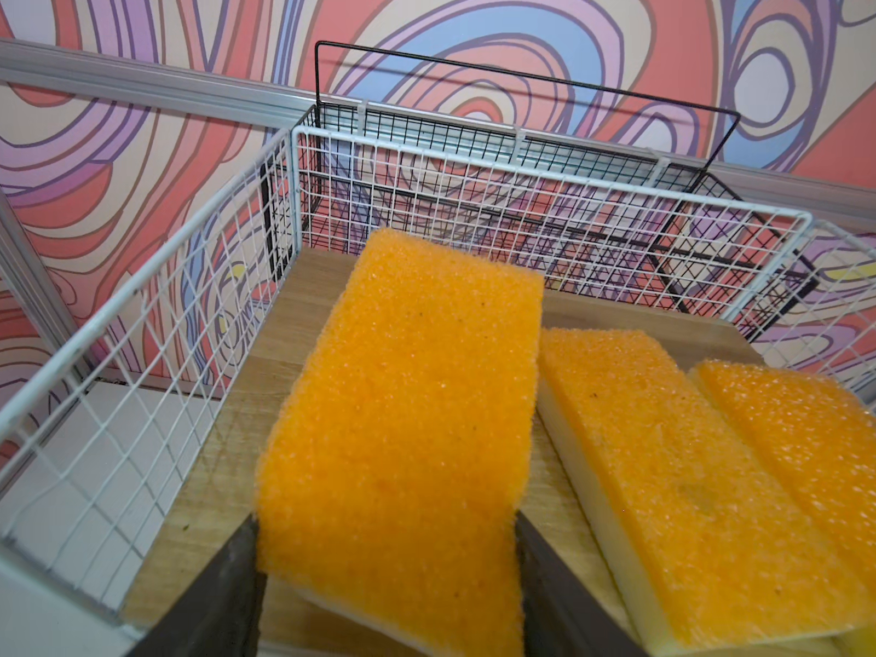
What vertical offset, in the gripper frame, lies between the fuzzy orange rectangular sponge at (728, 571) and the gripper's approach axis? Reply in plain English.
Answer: That's 0.023 metres down, gripper frame.
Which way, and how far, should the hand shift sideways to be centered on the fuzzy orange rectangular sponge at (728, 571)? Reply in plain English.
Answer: Estimate: 0.103 metres to the right.
